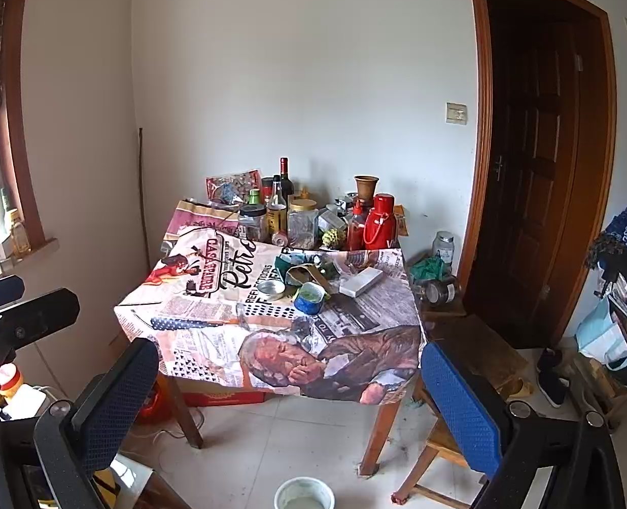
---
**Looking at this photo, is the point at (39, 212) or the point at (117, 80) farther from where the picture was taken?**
the point at (117, 80)

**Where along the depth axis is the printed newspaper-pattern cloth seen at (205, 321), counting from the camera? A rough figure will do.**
68 cm

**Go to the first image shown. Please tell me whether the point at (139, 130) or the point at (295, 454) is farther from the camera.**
the point at (139, 130)

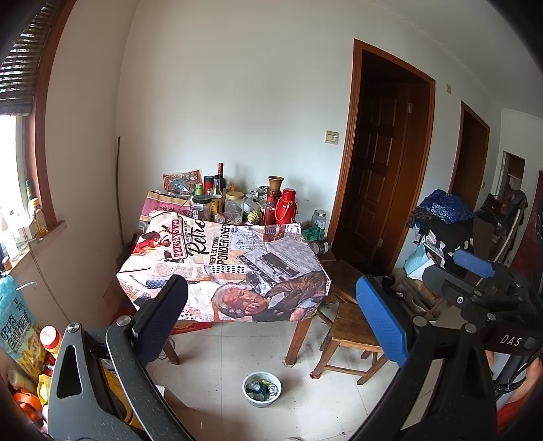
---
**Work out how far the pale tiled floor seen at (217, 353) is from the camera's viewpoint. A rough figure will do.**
102 cm

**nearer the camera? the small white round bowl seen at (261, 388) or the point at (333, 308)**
the small white round bowl seen at (261, 388)

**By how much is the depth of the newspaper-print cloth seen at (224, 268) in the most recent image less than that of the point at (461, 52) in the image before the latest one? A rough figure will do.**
23 cm

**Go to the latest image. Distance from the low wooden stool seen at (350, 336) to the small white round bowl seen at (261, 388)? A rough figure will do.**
49 cm

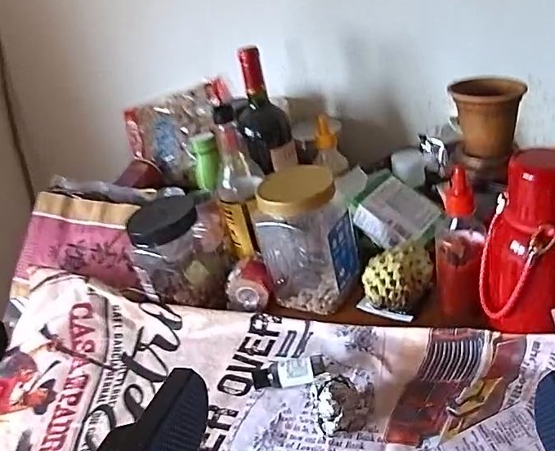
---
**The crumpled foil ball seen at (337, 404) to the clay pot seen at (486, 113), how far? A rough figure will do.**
31 cm

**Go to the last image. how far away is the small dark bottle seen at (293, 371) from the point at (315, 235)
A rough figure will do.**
15 cm

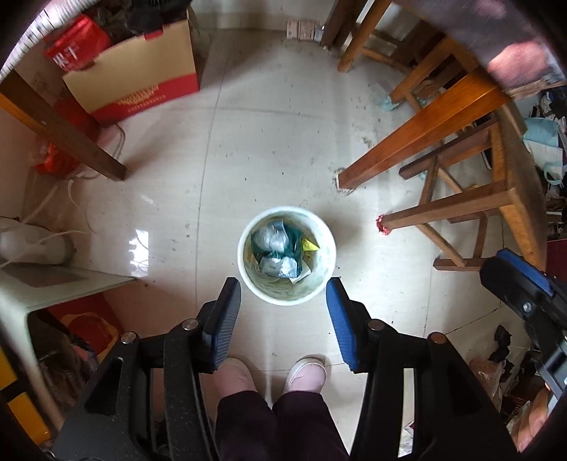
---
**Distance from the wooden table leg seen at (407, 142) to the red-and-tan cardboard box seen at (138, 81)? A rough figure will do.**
65 cm

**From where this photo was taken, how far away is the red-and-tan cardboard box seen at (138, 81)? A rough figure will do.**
38 cm

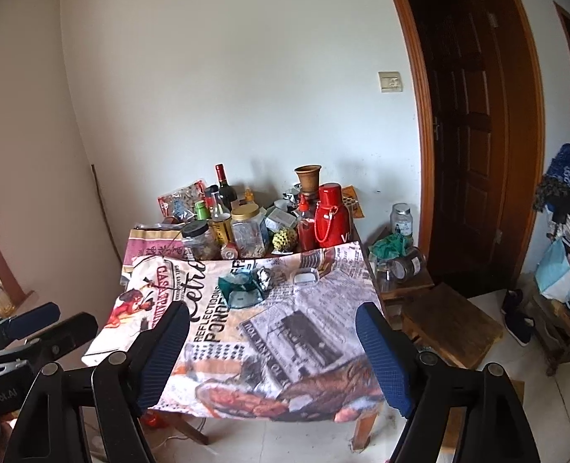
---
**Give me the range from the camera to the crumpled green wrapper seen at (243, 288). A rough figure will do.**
62 cm

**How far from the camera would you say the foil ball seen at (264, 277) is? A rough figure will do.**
62 cm

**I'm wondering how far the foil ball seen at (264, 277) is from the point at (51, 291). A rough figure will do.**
90 cm

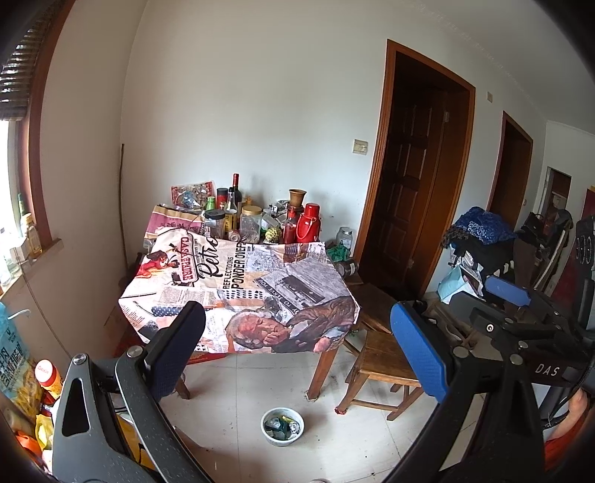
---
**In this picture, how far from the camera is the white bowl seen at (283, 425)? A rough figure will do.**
74 cm

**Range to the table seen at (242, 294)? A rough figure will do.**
68 cm

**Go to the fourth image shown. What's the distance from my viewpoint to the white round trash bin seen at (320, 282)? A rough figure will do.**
38 cm

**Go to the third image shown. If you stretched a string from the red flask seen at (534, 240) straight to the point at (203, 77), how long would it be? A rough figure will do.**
63 cm

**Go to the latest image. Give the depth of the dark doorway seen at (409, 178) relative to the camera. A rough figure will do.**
188 cm

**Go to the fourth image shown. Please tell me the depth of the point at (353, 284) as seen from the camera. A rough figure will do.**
56 cm

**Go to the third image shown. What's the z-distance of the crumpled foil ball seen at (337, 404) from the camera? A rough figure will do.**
41 cm

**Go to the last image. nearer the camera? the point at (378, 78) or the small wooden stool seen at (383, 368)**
the small wooden stool seen at (383, 368)

